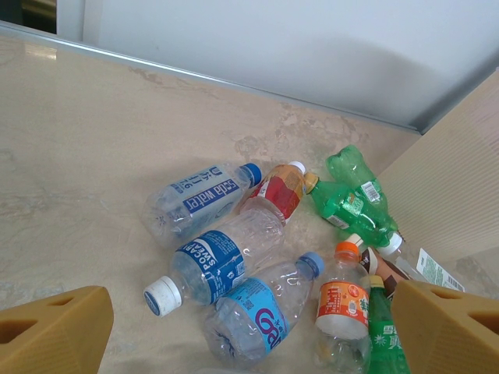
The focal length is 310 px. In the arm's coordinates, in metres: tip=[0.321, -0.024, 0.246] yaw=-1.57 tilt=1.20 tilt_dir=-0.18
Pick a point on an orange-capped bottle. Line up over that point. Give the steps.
Orange-capped bottle: at (342, 299)
Going straight down, the gripper lands: below the picture
Gap right in the picture ≈ 0.204 m
Gap up in the picture ≈ 0.088 m
Picture right, in the arm's axes = (cos(yaw), sin(yaw)) = (cos(-1.57), sin(-1.57)) = (0.001, -1.000)
Picture up, in the arm's axes = (-sin(yaw), cos(yaw)) = (1.000, 0.001)
Move = gap right * picture right + gap up * picture up = 0.204 * (0.001, -1.000) + 0.088 * (1.000, 0.001) = (0.088, -0.204) m
Target = tip + move = (0.321, -0.024) + (0.088, -0.204) = (0.409, -0.228) m
Length of the move = sqrt(0.088^2 + (-0.204)^2) = 0.222 m
Already lined up (within 0.02 m)? 0.222 >= 0.02, so no
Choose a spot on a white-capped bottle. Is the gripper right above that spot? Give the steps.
White-capped bottle: at (207, 269)
Going straight down, the gripper lands: below the picture
Gap right in the picture ≈ 0.038 m
Gap up in the picture ≈ 0.085 m
Picture right, in the arm's axes = (cos(yaw), sin(yaw)) = (cos(-1.57), sin(-1.57)) = (0.001, -1.000)
Picture up, in the arm's axes = (-sin(yaw), cos(yaw)) = (1.000, 0.001)
Move = gap right * picture right + gap up * picture up = 0.038 * (0.001, -1.000) + 0.085 * (1.000, 0.001) = (0.085, -0.038) m
Target = tip + move = (0.321, -0.024) + (0.085, -0.038) = (0.406, -0.062) m
Length of the move = sqrt(0.085^2 + (-0.038)^2) = 0.093 m
Lined up (within 0.02 m)? 0.093 >= 0.02, so no
